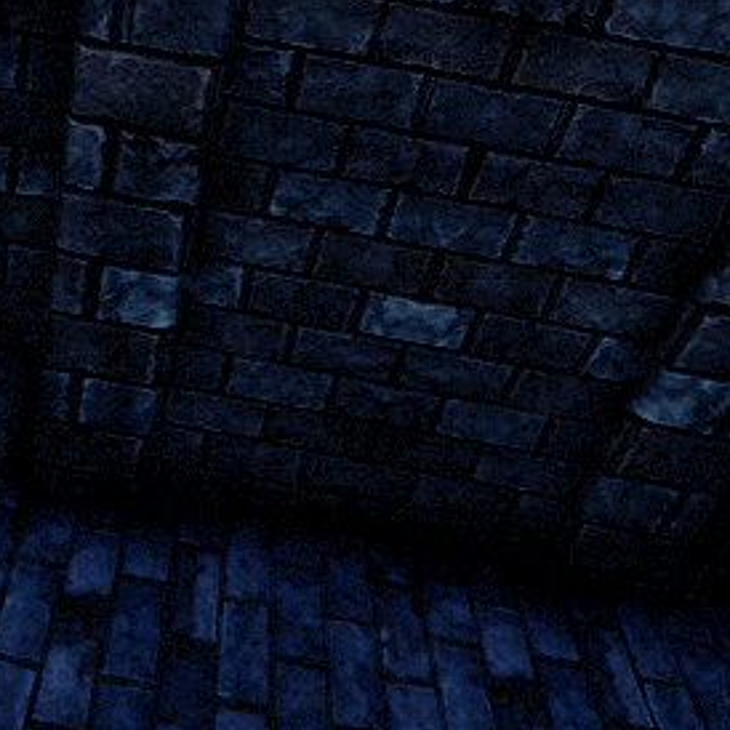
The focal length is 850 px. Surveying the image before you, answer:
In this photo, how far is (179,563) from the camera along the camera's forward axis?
3.25 meters

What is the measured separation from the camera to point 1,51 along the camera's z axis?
2.22 meters

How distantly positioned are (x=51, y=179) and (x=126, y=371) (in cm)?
75

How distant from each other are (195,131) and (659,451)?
1.95 meters

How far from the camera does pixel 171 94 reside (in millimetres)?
2295

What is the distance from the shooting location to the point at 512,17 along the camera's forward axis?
2328 mm

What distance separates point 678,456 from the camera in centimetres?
332

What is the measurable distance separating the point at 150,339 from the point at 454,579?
1552mm

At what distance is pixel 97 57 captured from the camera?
7.22 feet

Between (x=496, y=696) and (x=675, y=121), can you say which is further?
(x=496, y=696)

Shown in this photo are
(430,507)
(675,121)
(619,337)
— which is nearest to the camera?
(675,121)

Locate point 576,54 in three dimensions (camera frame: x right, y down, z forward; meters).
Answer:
(0.57, -0.87, 2.42)

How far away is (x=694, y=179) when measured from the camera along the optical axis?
8.88ft

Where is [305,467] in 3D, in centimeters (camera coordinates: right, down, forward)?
(-25, 36, 336)

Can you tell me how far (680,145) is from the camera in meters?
2.63

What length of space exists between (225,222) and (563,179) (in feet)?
3.36

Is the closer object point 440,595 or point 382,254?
point 382,254

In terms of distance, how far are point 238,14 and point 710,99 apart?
134cm

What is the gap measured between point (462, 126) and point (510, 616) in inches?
75.6

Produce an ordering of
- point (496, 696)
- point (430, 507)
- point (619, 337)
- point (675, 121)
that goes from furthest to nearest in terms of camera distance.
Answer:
1. point (430, 507)
2. point (496, 696)
3. point (619, 337)
4. point (675, 121)

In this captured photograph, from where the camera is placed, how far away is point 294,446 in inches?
129

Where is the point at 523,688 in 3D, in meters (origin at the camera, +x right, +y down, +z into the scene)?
(0.48, 1.05, 3.37)

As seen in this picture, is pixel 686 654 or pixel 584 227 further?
pixel 686 654
